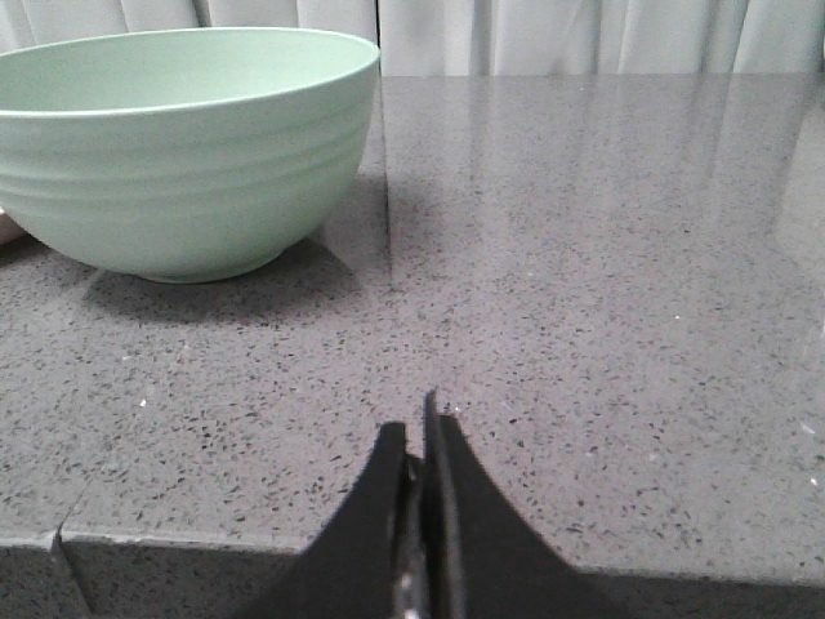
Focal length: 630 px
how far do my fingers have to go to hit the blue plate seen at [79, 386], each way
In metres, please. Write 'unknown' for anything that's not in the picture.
unknown
